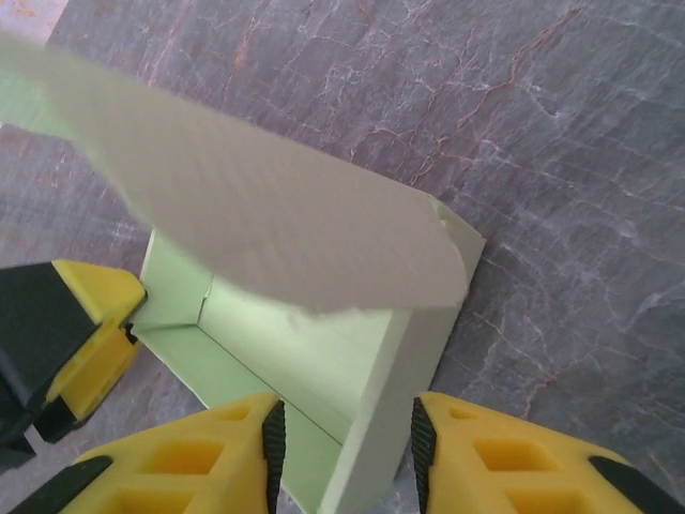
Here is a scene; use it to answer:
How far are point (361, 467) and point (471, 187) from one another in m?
0.10

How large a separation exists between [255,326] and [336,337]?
2.08 inches

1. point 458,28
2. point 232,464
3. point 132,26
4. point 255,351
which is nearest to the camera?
point 232,464

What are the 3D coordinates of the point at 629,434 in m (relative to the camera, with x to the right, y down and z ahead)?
(0.081, 0.052, 0.118)

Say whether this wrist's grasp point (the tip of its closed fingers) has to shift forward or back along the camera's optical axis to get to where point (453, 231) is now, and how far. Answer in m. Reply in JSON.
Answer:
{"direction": "forward", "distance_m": 0.042}

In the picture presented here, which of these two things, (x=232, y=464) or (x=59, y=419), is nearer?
(x=232, y=464)

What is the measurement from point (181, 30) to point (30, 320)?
24.7cm

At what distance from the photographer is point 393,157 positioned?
18.2 centimetres

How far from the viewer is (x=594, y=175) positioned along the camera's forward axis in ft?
0.44

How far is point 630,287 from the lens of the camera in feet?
0.41

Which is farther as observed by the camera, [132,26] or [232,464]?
[132,26]

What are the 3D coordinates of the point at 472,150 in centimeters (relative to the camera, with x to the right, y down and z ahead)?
(4.8, -4.0, 16.1)

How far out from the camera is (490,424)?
0.07 meters

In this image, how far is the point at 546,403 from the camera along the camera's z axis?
13.2 centimetres

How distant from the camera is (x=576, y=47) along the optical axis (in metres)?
0.14

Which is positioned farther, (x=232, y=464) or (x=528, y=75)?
(x=528, y=75)

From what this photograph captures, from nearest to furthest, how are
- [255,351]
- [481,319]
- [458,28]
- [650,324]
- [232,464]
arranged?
[232,464] → [650,324] → [481,319] → [458,28] → [255,351]

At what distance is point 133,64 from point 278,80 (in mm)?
200

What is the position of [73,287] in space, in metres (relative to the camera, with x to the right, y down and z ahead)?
(-0.117, 0.015, 0.178)

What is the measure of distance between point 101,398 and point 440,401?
0.22 meters

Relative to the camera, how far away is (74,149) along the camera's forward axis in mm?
410

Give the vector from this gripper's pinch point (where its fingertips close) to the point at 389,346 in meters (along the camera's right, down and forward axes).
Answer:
(0.012, -0.008, 0.029)

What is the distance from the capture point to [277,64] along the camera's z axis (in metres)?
0.24

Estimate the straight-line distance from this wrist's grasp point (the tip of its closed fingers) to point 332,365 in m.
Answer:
0.09

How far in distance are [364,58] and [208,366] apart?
0.556 ft

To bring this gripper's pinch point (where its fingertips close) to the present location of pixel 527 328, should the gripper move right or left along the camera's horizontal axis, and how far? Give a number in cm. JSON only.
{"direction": "right", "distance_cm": 6.0}

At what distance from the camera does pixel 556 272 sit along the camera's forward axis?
0.447 ft
